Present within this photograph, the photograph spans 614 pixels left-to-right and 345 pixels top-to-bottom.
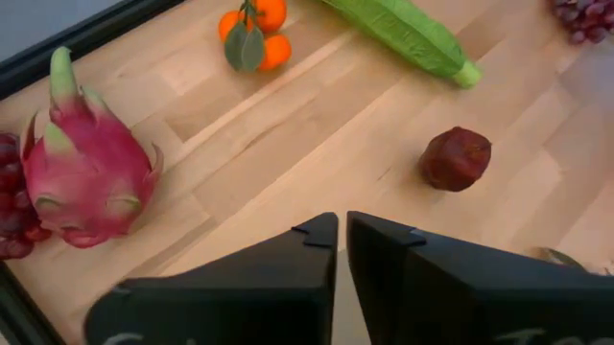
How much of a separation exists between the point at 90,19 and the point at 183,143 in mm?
165

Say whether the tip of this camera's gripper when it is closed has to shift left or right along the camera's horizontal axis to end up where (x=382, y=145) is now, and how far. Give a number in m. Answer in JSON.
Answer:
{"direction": "right", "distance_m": 0.076}

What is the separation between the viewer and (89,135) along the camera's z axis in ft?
0.789

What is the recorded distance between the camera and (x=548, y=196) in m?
0.391

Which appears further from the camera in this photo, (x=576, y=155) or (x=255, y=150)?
(x=576, y=155)

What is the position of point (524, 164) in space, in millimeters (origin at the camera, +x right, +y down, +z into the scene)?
(276, -15, 395)

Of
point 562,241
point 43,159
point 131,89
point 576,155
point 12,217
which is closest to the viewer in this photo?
point 43,159

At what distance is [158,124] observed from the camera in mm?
329

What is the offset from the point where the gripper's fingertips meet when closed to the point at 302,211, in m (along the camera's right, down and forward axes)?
(-0.018, 0.019, 0.225)

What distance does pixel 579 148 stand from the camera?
417 millimetres

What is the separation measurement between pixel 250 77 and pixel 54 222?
233mm

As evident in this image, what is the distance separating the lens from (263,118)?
0.350 m

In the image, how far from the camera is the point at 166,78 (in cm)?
34.1

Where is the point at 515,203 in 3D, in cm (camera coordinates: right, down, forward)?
(25.5, 3.4, 38.1)

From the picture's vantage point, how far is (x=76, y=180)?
0.225 metres

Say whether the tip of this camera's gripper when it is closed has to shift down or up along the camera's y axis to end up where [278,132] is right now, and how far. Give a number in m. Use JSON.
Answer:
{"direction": "up", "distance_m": 0.068}

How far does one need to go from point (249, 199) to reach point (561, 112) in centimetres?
43.7

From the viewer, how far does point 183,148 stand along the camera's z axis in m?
0.328

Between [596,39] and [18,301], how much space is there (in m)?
0.749

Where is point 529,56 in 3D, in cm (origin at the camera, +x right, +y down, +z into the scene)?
(31.2, -17.1, 43.7)

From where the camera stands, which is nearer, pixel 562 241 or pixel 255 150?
pixel 255 150

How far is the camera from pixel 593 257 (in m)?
0.383

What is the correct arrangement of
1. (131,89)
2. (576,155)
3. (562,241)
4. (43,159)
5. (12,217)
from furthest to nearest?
(576,155), (562,241), (131,89), (12,217), (43,159)

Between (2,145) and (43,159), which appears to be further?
(2,145)

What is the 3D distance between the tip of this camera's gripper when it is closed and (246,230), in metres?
0.227

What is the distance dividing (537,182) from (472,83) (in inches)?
6.03
